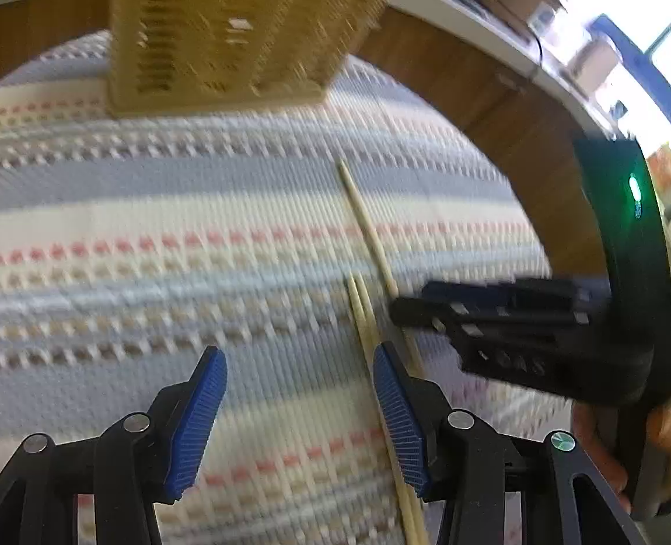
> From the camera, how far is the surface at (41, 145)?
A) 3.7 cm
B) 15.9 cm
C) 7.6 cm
B)
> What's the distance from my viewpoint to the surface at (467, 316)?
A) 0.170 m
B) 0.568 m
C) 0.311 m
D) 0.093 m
A)
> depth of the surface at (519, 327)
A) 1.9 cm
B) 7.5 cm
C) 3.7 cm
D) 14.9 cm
D)
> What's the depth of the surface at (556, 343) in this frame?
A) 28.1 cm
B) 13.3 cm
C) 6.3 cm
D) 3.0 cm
B)
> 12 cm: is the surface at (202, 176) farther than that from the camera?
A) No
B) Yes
B)
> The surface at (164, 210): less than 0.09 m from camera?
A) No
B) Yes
A)
